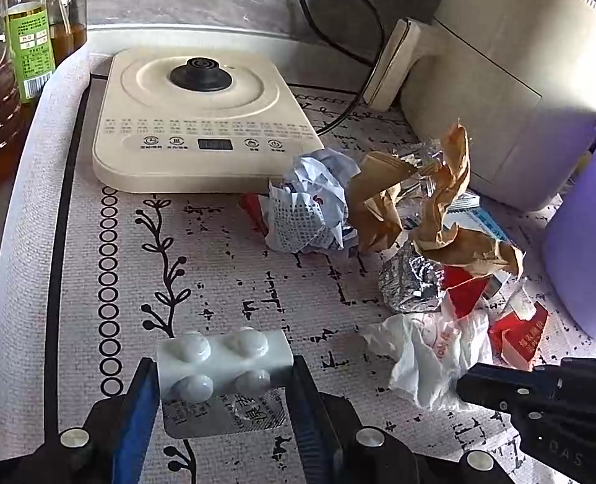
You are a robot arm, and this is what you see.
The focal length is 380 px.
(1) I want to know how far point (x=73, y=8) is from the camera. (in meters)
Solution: 0.249 m
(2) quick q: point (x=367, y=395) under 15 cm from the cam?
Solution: no
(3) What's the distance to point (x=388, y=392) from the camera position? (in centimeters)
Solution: 20.2 cm
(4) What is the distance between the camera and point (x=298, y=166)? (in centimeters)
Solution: 21.6 cm
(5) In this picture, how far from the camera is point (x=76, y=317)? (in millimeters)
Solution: 173 mm
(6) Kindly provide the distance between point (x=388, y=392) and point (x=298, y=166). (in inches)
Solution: 5.4 in
